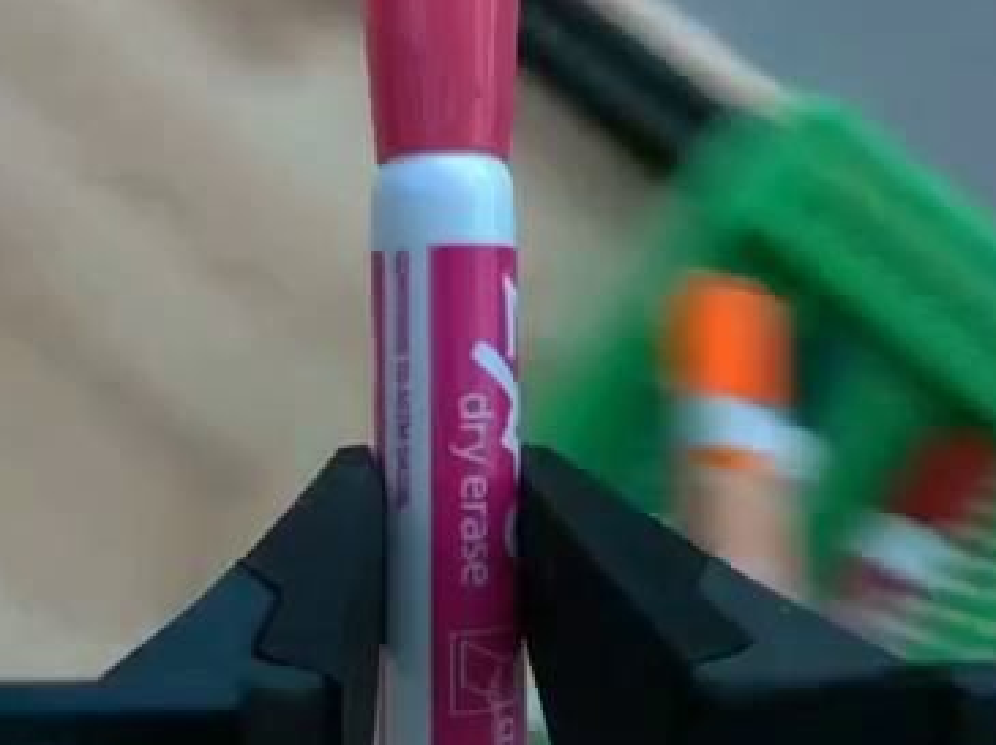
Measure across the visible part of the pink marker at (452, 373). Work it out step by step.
Actual span ≈ 1.5 cm
Edge pixels: (376, 374), (515, 373)
Span in pixels = √((515 - 376)² + (374 - 373)²) = 139 px
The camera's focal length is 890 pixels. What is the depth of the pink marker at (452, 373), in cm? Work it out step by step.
Distance = focal length · actual span / span in pixels = 890 · 1.5 / 139 = 9.6 cm
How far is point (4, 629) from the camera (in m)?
0.209
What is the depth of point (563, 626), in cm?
8.5
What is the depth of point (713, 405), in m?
0.178
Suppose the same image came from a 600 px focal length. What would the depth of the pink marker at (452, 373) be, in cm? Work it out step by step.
Distance = focal length · actual span / span in pixels = 600 · 1.5 / 139 = 6.5 cm
